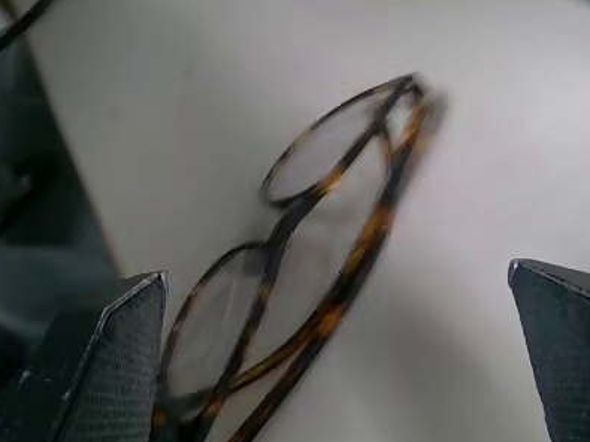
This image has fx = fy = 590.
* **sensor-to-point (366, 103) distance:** 21.0 cm.
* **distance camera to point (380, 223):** 17.9 cm.
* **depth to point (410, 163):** 18.9 cm.
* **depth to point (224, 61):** 24.5 cm.
